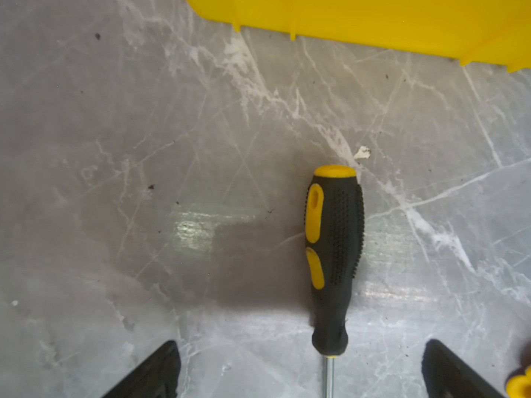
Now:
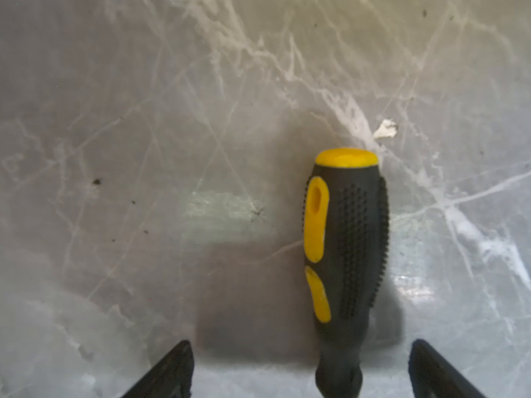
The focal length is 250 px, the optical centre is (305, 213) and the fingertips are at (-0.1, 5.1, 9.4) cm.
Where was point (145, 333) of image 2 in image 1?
[178, 307]
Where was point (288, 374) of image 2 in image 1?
[290, 340]
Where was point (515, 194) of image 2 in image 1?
[455, 200]
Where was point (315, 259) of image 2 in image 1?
[313, 240]
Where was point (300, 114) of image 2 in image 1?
[303, 141]
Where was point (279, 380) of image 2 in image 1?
[282, 345]
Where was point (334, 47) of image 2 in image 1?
[326, 97]
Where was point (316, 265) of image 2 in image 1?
[314, 244]
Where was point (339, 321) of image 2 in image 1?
[330, 286]
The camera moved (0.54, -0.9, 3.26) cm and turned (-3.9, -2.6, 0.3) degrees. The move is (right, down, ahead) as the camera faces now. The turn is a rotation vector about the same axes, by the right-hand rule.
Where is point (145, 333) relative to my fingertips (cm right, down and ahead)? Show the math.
In image 1: (178, 307)
Lens distortion: small
Corrected for the turn = (178, 307) rotated by (3.9, 2.6, -0.3) degrees = (195, 287)
Shift in x = 195 - 145 = 50 px
Pixels from centre = 195 - 305 = -110 px
Depth = (focal length · move right - pixels from centre · move ahead) / shift = (250 · 0.54 - (-110) · 3.26) / 50 = (135 - (-358.6)) / 50 = 493.6 / 50 = 9.9 cm
Right of the camera ≈ -6.4 cm
Down from the camera ≈ 4.5 cm
Offset = (right, down, depth) - fingertips = (-6.4, 4.5, 9.9) - (-0.1, 5.1, 9.4) = (-6.3, -0.6, 0.5) cm
Is that point where the fingertips would close? no
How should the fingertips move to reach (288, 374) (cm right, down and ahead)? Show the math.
In image 1: (290, 340)
Lens distortion: small
Corrected for the turn = (290, 340) rotated by (3.9, 2.6, -0.3) degrees = (302, 319)
Shift in y = 319 - 374 = -55 px
Pixels from centre = 319 - 213 = 106 px
Depth = (focal length · move down - pixels from centre · move ahead) / shift = (250 · (-0.9) - 106 · 3.26) / (-55) = (-225 - 345.56) / (-55) = -570.56 / (-55) = 10.4 cm
Right of the camera ≈ -0.7 cm
Down from the camera ≈ 6.3 cm
Offset = (right, down, depth) - fingertips = (-0.7, 6.3, 10.4) - (-0.1, 5.1, 9.4) = (-0.6, 1.2, 1.0) cm
Is that point where the fingertips would close? maybe
